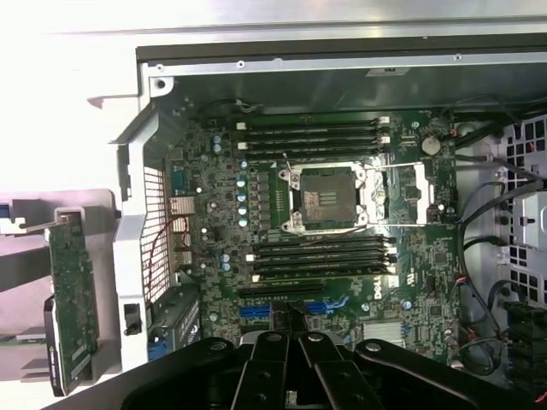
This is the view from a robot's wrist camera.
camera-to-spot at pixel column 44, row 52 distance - 36.5 cm
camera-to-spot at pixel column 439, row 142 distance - 35.8 cm
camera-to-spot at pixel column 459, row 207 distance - 36.8 cm
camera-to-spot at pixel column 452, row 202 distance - 36.5 cm
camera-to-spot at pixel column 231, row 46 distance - 20.7 cm
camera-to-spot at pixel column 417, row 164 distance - 31.6 cm
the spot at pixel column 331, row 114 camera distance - 35.6 cm
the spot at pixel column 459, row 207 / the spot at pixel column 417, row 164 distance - 9.5 cm
